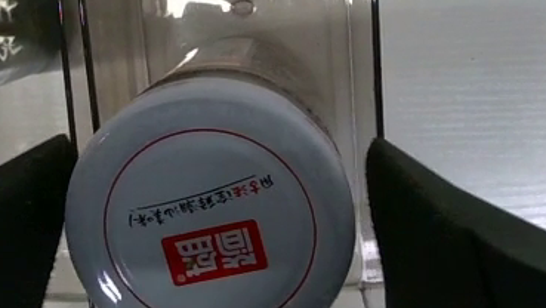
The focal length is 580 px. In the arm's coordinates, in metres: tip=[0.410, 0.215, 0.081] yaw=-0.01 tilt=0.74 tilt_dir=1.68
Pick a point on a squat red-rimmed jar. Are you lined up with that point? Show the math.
Squat red-rimmed jar: pixel (212, 230)
Going straight down, the gripper lands at: (218, 150)
Gap right in the picture ≈ 0.006 m
Gap up in the picture ≈ -0.004 m
Picture right, in the arm's axes = (cos(yaw), sin(yaw)) = (cos(-0.01), sin(-0.01)) = (1.000, -0.010)
Picture up, in the arm's axes = (-sin(yaw), cos(yaw)) = (0.010, 1.000)
Move = gap right × picture right + gap up × picture up = 0.006 × (1.000, -0.010) + (-0.004) × (0.010, 1.000) = (0.006, -0.004) m
Goal = tip + move = (0.410, 0.215) + (0.006, -0.004) = (0.416, 0.211) m
Distance to move = √(0.006² + (-0.004)²) = 0.007 m
Lined up (within 0.02 m)? 0.007 < 0.02, so yes
